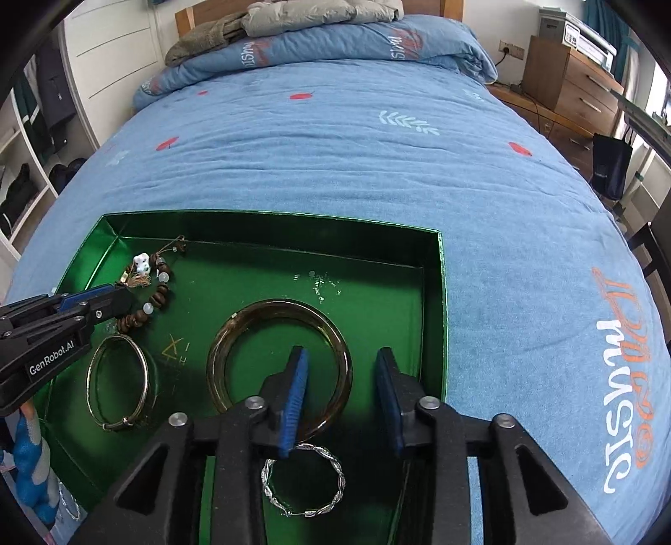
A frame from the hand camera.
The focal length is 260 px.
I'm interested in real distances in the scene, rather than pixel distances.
The point at (382, 154) to the point at (233, 206), how far?
Approximately 16.1cm.

Answer this for the image: the point at (414, 186) closer to the camera than the point at (222, 284)?
No

Could you check if the point at (473, 473) is closer to the camera than 4.2cm?
No

Measure the straight-line distance from the point at (296, 196) to the point at (276, 224).
The distance is about 6.9cm.

I'd like the distance from the camera to the point at (382, 154).
It's about 24.9cm away.

How far off is the point at (276, 224) from whoever took this picture?
That's 15.2cm.

What is the distance between the point at (414, 186) and the point at (473, 473), measured point to point?
It comes to 22.5cm.

